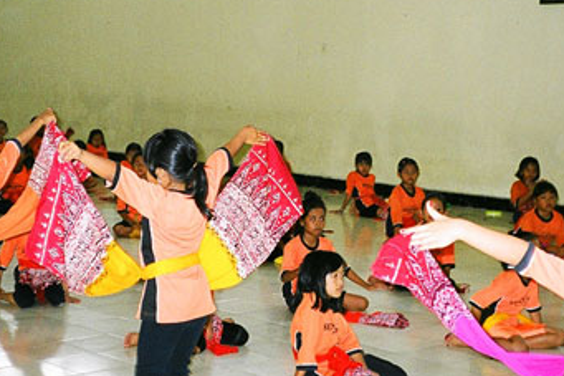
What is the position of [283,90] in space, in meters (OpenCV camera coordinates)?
(0.02, -1.40, 14.96)

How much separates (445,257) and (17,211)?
4486 mm

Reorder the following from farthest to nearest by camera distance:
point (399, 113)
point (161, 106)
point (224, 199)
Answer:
point (161, 106) > point (399, 113) > point (224, 199)

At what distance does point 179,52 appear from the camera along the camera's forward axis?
1634cm

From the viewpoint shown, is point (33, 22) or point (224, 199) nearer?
point (224, 199)

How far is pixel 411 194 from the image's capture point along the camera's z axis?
35.0 feet

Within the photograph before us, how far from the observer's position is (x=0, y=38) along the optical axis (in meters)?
19.3

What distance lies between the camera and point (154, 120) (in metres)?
16.8

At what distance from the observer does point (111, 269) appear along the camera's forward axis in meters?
4.97

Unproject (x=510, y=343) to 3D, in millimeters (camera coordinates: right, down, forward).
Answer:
(1469, 996, 6835)

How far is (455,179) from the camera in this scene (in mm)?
13212

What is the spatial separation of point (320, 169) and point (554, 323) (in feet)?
23.7

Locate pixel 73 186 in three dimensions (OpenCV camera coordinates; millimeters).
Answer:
(-985, -10, 4974)

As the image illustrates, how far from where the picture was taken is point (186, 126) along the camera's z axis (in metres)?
16.3

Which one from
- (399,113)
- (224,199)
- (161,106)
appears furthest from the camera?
(161,106)

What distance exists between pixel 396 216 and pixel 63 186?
6003 mm

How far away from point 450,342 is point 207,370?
1732 mm

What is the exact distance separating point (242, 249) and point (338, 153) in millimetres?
9410

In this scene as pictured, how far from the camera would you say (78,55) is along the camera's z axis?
17990mm

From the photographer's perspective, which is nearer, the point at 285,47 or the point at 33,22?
the point at 285,47

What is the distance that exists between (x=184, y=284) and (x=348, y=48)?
10092mm

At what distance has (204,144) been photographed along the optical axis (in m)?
16.0

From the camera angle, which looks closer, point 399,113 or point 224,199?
point 224,199
